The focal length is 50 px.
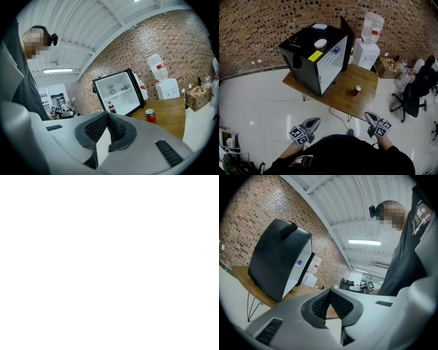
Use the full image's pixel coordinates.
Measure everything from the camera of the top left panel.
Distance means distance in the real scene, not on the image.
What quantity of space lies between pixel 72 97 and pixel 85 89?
6.635 feet

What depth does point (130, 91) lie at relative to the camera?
25.25 inches

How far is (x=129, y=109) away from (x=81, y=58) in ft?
8.97

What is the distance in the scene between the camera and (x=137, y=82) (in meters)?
0.56

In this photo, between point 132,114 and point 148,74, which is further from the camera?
point 148,74

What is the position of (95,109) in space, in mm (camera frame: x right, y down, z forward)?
(-718, 1247, 2527)

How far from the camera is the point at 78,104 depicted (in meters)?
4.05

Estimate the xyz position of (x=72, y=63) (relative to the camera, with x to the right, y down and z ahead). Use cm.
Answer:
(-183.6, -110.1, 213.6)

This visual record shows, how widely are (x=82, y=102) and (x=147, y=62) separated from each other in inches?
157.40

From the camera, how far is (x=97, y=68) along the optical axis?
1.95 metres

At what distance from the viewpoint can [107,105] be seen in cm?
55.7

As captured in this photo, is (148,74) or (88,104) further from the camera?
(88,104)

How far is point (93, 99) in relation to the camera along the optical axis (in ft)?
7.92

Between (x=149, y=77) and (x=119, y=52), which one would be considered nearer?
(x=149, y=77)

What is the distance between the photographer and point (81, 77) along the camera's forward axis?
2.85 metres

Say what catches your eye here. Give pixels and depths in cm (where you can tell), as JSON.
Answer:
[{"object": "cola bottle", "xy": [110, 107], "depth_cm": 55.2}, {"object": "open fridge", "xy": [118, 92]}, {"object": "blue can", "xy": [127, 87], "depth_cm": 61.3}]

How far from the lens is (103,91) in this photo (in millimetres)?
710

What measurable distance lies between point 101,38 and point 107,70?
129.8 centimetres
